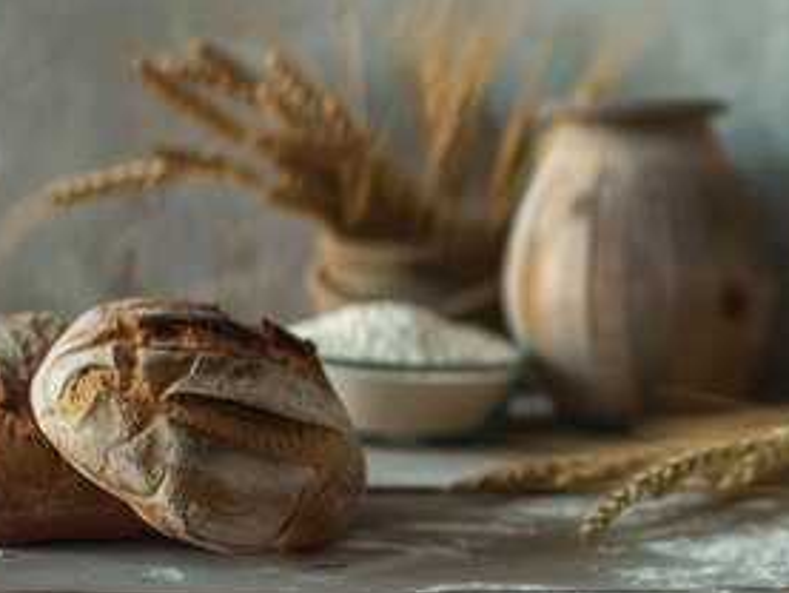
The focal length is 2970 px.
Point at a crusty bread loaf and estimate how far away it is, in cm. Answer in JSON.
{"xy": [203, 426], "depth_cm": 160.4}
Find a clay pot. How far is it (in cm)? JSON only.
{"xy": [636, 260], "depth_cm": 199.0}
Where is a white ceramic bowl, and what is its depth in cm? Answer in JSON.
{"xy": [422, 400], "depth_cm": 193.7}
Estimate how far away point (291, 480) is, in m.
1.620
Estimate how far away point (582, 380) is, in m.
2.013
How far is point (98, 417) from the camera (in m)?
1.595
